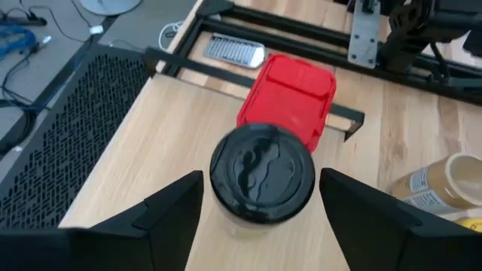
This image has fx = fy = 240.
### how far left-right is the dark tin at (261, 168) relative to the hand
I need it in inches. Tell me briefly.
Roughly 0.1 in left for the dark tin.

